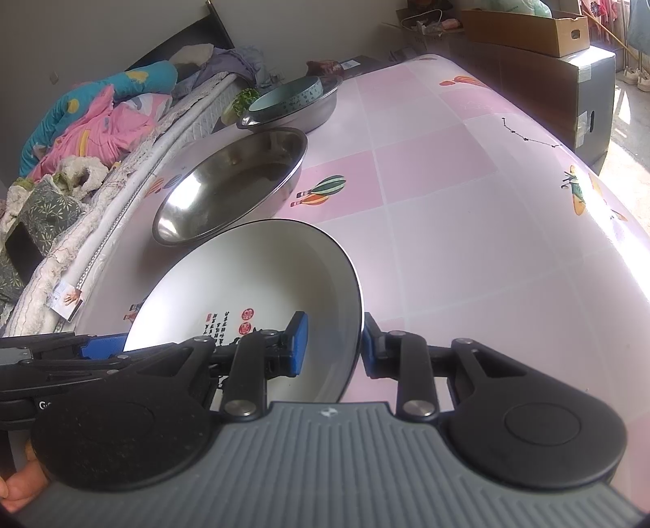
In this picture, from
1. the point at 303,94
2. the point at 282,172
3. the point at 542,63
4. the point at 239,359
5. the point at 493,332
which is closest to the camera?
the point at 239,359

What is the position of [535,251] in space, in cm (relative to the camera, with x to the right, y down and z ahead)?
(13.0, 0.1, 16.0)

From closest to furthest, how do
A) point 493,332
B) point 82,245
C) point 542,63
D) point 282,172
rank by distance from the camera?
point 493,332, point 282,172, point 82,245, point 542,63

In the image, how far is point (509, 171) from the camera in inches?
8.36

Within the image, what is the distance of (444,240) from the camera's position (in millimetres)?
196

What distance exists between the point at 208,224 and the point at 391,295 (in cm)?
23.4

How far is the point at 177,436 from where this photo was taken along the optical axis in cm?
4.3

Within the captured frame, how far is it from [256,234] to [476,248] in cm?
14.7

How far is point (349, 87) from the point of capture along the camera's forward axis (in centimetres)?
49.4

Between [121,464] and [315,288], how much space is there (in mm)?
140

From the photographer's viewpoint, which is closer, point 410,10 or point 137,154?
point 137,154

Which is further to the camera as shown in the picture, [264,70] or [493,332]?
[264,70]

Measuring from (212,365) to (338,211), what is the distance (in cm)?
19.4

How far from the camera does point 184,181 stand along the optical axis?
0.365m

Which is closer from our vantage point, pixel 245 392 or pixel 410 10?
pixel 245 392

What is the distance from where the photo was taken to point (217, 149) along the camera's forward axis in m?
0.515

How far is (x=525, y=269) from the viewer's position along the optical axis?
15.6 cm

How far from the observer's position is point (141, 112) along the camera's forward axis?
94.5cm

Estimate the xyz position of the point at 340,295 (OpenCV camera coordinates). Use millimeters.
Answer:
(6, 23, 151)

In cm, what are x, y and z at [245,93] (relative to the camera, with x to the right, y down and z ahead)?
(-20.7, -39.1, 67.3)

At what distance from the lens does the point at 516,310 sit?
0.142 meters

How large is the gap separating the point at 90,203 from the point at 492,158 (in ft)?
2.398

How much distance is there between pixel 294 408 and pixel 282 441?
1.0 cm
